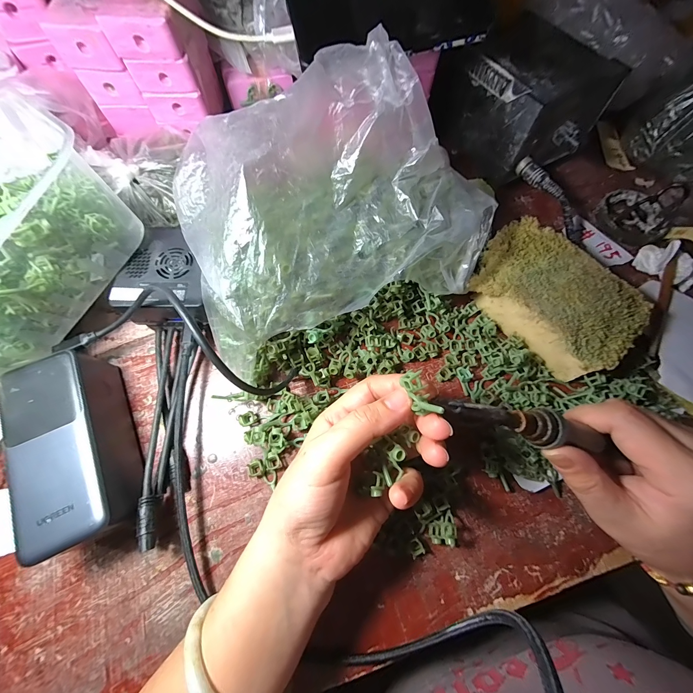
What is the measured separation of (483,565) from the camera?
0.739ft

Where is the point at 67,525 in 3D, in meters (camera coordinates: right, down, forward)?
(-0.169, 0.108, 0.181)

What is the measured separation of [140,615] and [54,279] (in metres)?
0.242

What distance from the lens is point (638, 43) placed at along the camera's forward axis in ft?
1.006

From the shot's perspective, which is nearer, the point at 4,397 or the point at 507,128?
the point at 4,397

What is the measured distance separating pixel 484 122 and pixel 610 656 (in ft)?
1.416

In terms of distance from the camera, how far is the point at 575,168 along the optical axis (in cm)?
35.7

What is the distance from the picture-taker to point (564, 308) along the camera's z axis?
0.249 meters

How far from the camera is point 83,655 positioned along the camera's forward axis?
20.0 centimetres

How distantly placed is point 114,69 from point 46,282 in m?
0.200

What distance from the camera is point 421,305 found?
0.277 m

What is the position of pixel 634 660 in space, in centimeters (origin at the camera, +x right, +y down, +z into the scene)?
(16.5, 18.0, 17.1)

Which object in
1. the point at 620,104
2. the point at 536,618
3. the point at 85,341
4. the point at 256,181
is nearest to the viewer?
the point at 256,181

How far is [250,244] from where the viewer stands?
19.6 centimetres

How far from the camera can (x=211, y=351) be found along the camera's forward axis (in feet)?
0.576

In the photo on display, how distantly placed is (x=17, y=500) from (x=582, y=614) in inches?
17.96

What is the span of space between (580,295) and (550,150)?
0.564ft

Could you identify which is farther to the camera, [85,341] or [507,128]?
[507,128]

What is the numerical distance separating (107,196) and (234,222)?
0.124 meters

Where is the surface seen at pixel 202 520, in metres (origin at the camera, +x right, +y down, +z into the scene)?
(-0.110, 0.133, 0.228)

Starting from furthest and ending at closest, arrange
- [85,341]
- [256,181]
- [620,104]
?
[620,104] > [85,341] > [256,181]

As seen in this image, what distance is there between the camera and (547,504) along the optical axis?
0.785ft

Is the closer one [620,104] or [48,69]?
[48,69]
